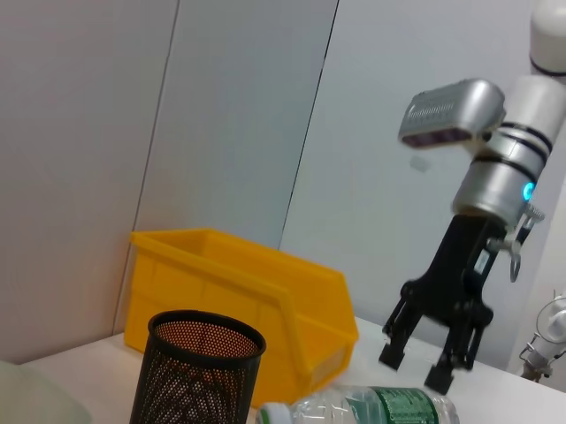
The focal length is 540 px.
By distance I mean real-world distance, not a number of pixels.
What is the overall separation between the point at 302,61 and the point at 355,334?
0.45m

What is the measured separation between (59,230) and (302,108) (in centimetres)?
50.4

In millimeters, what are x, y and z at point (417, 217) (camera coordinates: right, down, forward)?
(224, 5, 858)

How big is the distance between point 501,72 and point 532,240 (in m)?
0.25

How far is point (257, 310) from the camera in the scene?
0.48m

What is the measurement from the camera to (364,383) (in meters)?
0.62

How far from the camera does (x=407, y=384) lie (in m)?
0.64

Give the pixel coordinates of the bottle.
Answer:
(372,408)

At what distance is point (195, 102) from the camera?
1.989 feet

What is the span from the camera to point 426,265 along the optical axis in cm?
85.3

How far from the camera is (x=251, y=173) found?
2.568 ft

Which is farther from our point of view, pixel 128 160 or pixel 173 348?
pixel 128 160

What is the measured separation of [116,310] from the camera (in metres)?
0.58

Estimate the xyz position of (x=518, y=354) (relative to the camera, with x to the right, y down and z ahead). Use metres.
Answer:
(0.928, 0.540, 2.090)

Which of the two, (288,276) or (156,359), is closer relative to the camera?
(156,359)

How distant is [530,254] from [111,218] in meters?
0.60

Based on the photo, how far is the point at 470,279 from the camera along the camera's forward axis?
0.44 metres
